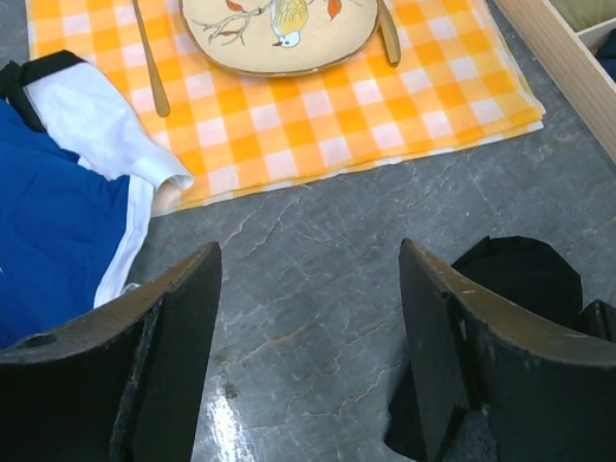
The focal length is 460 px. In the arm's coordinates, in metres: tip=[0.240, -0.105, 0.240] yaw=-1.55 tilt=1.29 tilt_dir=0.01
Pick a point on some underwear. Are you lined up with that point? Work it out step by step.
Underwear: at (522, 278)
Going straight down, the gripper lands at: (304, 338)
Offset right in the image: about 0.174 m
Offset up in the image: about 0.044 m
Image right, in the arm's axes = (cos(yaw), sin(yaw)) = (cos(-1.55), sin(-1.55)) = (0.021, -1.000)
Image up, in the arm's axes = (-sin(yaw), cos(yaw)) = (1.000, 0.021)
Move = offset right * image right + offset up * image up = 0.174 * (0.021, -1.000) + 0.044 * (1.000, 0.021) = (0.048, -0.173) m
Goal = tip + move = (0.240, -0.105) + (0.048, -0.173) = (0.288, -0.278) m
Distance to move = sqrt(0.048^2 + (-0.173)^2) = 0.180 m
Lined up (within 0.02 m)? 0.180 >= 0.02, so no
